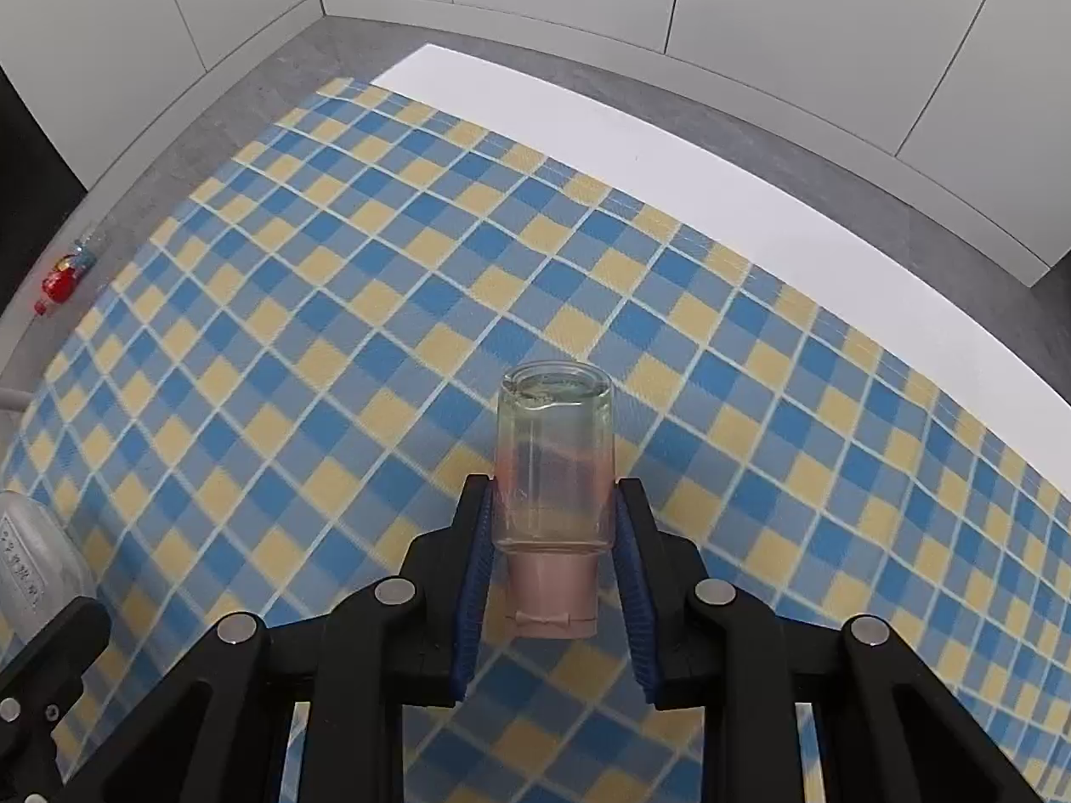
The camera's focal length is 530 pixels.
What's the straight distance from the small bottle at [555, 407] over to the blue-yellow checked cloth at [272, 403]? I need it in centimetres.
9.1 centimetres.
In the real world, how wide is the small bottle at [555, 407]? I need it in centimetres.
2.5 centimetres.
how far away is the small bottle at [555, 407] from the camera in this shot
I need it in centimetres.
11.1 centimetres.
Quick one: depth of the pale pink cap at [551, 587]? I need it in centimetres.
10.1 centimetres.
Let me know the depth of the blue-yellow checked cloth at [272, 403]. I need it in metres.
0.143 metres.
